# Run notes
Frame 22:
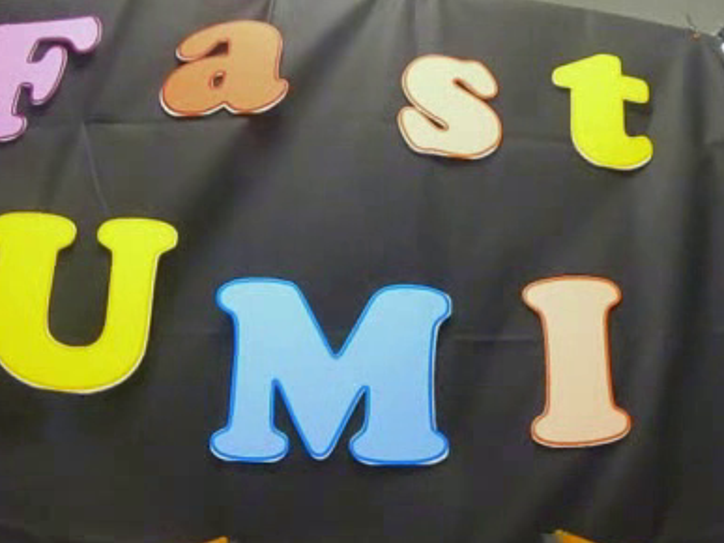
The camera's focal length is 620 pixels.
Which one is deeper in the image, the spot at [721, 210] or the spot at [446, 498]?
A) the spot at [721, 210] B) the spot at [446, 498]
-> A
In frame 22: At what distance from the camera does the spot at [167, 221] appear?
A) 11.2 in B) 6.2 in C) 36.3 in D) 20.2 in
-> C
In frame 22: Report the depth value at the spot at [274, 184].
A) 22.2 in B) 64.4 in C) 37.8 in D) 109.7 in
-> C
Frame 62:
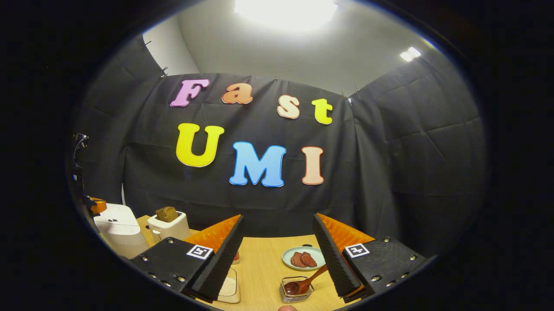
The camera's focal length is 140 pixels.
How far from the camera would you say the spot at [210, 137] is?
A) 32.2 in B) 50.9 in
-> A
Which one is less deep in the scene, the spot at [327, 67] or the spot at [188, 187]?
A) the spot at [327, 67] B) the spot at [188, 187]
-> B
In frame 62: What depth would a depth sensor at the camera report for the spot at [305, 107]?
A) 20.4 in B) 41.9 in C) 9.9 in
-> B
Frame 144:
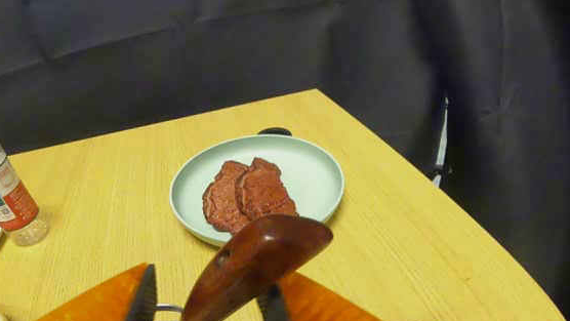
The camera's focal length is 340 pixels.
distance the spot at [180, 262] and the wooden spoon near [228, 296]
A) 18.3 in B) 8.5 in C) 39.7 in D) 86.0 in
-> B
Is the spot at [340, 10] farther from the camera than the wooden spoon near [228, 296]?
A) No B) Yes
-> B
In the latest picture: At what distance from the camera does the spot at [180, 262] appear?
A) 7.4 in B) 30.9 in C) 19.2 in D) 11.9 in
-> D
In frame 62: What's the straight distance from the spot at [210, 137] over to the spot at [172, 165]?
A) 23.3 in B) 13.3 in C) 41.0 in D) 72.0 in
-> B
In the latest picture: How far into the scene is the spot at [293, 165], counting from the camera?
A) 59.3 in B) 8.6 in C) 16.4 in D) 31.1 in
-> C
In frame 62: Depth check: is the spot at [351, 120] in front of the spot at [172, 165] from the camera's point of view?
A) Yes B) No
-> B
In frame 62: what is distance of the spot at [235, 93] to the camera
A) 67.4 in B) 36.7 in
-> B
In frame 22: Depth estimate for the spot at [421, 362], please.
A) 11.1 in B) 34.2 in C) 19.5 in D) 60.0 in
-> B
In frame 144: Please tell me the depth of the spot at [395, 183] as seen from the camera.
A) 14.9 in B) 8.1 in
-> A
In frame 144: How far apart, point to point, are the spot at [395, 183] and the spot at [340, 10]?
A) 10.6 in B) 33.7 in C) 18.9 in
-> C
